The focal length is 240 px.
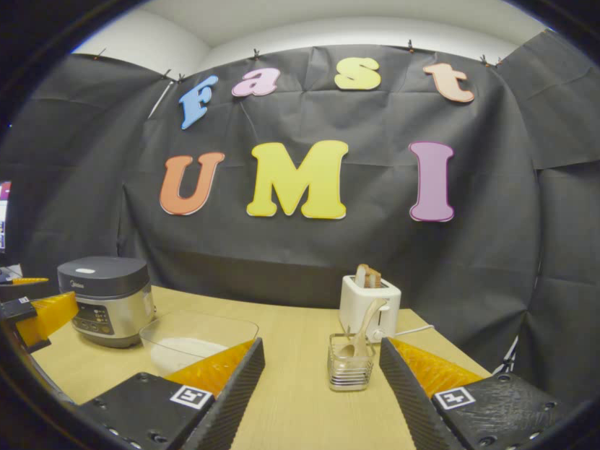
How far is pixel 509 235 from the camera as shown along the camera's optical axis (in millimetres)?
566

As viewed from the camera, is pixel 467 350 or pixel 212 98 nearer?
pixel 467 350

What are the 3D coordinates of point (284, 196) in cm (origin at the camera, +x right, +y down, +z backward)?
(-5.4, -11.3, -80.1)

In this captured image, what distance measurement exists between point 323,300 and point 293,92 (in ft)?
3.125

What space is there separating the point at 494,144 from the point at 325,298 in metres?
0.898

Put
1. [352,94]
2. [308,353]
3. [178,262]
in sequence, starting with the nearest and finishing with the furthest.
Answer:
[308,353]
[352,94]
[178,262]

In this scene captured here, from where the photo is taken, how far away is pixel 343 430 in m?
0.196

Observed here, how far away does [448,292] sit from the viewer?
654 millimetres

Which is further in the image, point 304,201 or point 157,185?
point 157,185

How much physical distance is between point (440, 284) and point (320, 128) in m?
0.750

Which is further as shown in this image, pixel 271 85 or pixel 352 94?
pixel 271 85

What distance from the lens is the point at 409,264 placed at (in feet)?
2.304

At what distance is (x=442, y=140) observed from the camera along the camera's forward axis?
65.5cm

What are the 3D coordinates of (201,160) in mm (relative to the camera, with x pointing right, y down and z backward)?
(-420, -322, -920)

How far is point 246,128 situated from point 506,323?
1280 mm

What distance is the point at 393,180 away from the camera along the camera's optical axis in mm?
696

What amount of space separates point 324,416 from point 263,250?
24.64 inches

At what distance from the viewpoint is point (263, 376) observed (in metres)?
0.347

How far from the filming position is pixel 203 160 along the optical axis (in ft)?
3.010

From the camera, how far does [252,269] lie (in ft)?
2.648

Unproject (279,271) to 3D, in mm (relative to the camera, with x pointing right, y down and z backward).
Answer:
(-71, 174, -786)

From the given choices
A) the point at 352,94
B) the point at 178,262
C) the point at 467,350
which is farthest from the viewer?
the point at 178,262

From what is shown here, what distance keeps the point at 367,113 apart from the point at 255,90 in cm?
52.7
